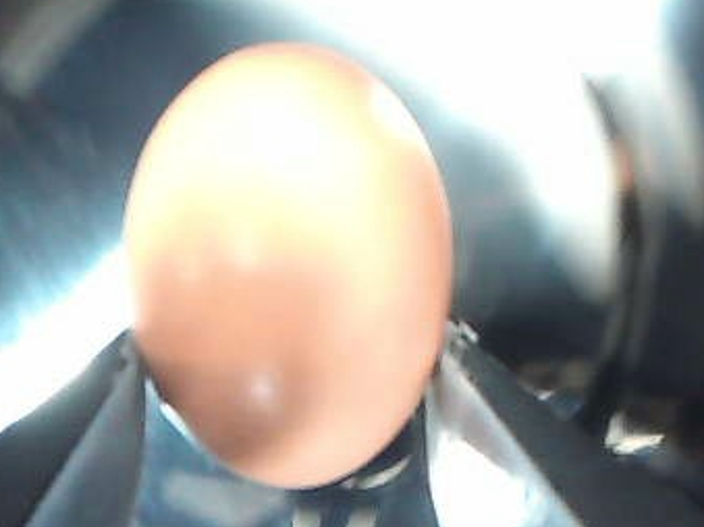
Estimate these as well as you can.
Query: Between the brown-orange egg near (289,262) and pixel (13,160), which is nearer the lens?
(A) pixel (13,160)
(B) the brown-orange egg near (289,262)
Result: B
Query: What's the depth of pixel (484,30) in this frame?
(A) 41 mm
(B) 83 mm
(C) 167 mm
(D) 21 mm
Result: C
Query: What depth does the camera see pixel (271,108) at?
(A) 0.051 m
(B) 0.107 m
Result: B
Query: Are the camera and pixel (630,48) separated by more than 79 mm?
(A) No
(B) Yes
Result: B
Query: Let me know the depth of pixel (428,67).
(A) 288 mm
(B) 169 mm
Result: B
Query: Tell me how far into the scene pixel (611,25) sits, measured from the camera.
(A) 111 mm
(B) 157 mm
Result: B
